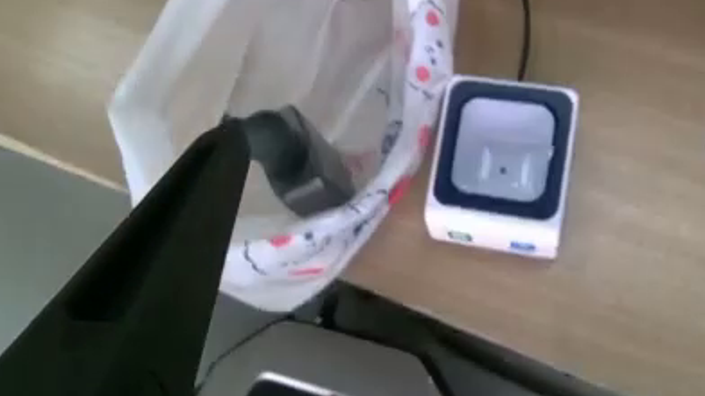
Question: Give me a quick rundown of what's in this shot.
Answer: A dark gripper reaches over an open white plastic bag with a printed rim and a dark grey item inside, next to a boxy white scanner-like device with a dark frame on a wooden surface.

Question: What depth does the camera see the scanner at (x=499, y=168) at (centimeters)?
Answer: Depth: 38.7 cm.

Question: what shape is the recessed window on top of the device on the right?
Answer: A rounded rectangle.

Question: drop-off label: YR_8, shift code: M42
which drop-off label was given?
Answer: The drop-off label is YR_8.

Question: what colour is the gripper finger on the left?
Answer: The gripper finger is black.

